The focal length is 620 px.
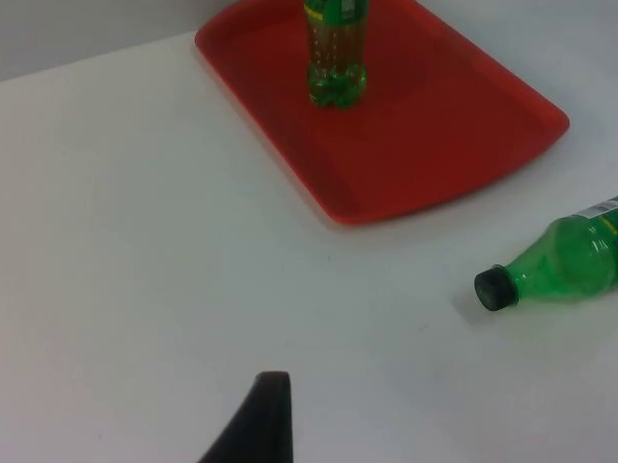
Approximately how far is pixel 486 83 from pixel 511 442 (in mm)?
384

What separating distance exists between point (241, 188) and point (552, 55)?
37.8 cm

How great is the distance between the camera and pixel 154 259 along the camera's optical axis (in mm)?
516

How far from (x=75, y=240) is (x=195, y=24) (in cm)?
32.8

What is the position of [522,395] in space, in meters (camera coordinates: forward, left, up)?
(0.426, -0.145, -0.112)

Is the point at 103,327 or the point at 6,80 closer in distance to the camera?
the point at 103,327

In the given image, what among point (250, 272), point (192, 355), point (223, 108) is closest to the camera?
point (192, 355)

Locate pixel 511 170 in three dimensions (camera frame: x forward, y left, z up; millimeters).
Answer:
(551, -178, 53)

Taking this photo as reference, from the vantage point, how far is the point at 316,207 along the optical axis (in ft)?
1.801

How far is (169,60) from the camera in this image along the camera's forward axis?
706 mm

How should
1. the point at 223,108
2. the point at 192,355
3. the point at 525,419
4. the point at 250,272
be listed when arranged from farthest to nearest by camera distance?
1. the point at 223,108
2. the point at 250,272
3. the point at 192,355
4. the point at 525,419

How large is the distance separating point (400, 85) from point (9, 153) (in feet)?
1.299

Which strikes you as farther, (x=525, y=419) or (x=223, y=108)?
(x=223, y=108)

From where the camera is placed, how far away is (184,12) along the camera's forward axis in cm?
72.0

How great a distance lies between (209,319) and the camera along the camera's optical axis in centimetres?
47.5

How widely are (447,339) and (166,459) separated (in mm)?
212

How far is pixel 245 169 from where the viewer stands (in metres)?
0.584

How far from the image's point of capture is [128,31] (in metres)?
0.707

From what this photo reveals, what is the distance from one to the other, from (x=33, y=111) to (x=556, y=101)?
0.534 meters

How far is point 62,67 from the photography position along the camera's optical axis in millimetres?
703

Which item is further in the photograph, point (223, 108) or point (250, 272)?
point (223, 108)

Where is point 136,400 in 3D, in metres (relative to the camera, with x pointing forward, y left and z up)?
(0.433, 0.120, -0.118)

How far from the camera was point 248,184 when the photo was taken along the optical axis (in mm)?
570
